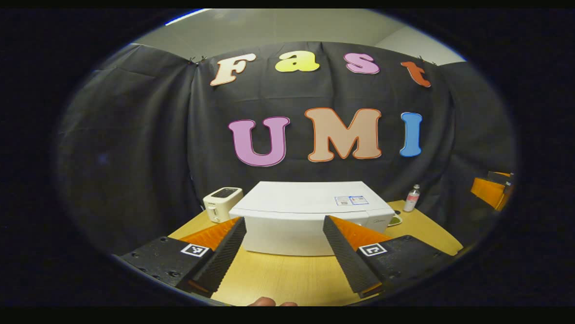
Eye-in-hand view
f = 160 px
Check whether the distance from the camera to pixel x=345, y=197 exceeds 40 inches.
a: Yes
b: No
b
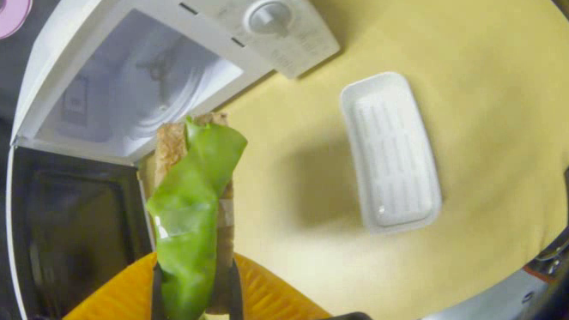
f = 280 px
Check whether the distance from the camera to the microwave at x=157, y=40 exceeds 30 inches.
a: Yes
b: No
b
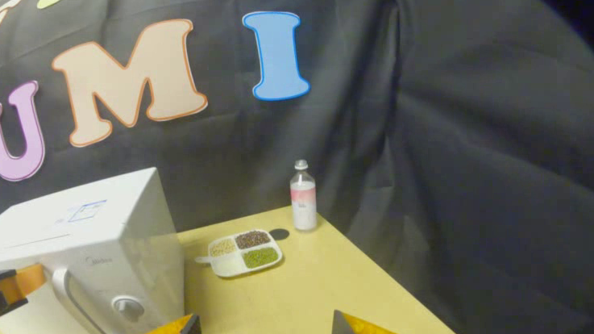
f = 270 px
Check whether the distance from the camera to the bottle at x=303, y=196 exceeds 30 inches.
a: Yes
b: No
b
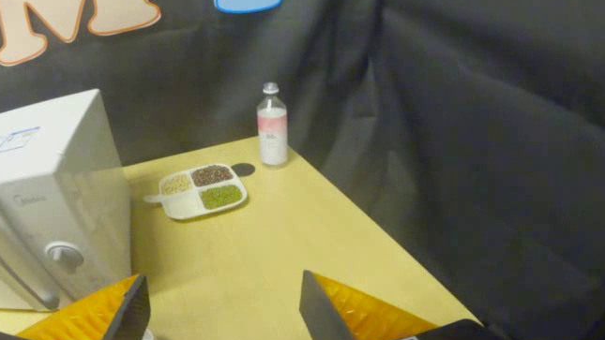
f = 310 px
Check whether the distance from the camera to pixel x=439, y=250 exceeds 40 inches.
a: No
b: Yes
a
